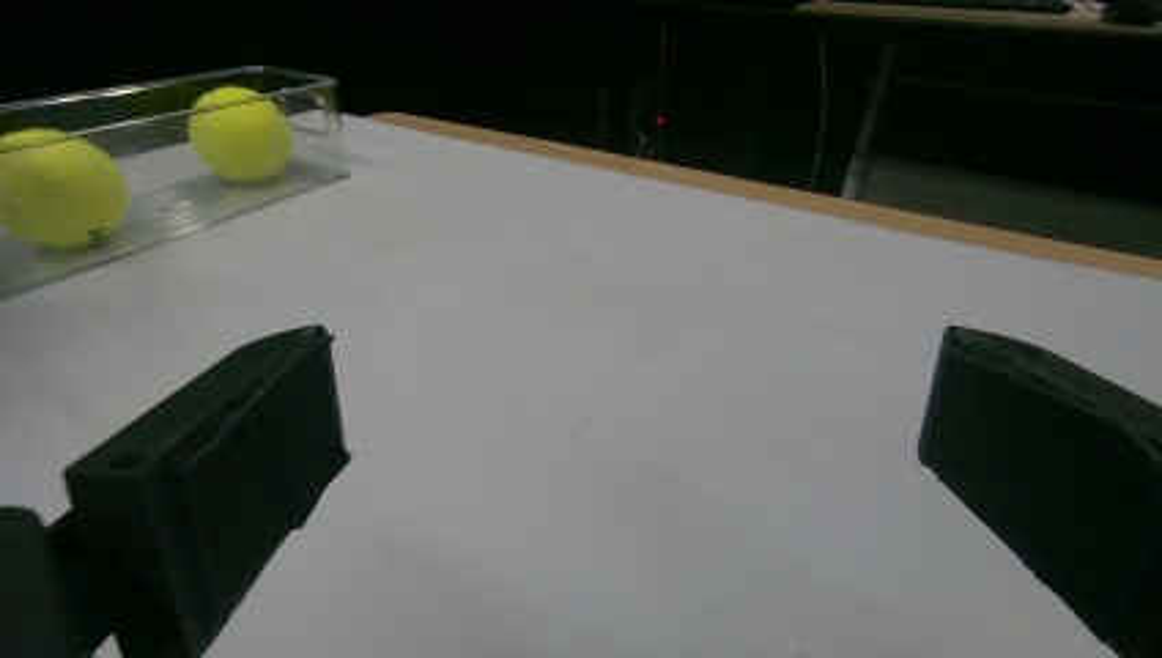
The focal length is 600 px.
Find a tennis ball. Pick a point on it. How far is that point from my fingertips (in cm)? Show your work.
Where the fingertips would meet: pixel (626, 363), depth: about 11.2 cm
Tennis ball: pixel (61, 179), depth: about 30.9 cm
Forward = object depth - fingertip depth = 30.9 - 11.2 = 19.7 cm
Right of the fingertips: about -28.0 cm
Down from the fingertips: about -8.5 cm
Distance = sqrt(forward^2 + right^2 + down^2) = sqrt(19.7^2 + (-28.0)^2 + (-8.5)^2) = 35.3 cm
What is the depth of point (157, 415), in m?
0.066
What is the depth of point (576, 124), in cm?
157.7
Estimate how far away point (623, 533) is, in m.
0.191
